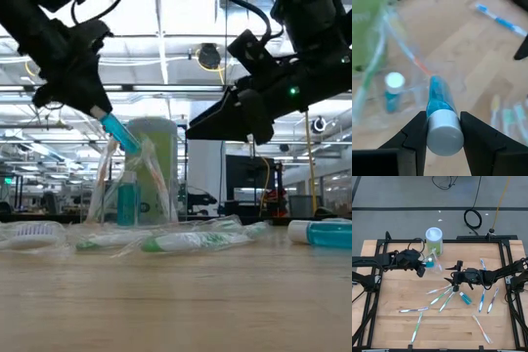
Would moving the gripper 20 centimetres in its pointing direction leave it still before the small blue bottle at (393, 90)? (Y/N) N
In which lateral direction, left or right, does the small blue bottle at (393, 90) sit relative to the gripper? Left
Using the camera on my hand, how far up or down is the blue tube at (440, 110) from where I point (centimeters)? Up: 0.9 centimetres
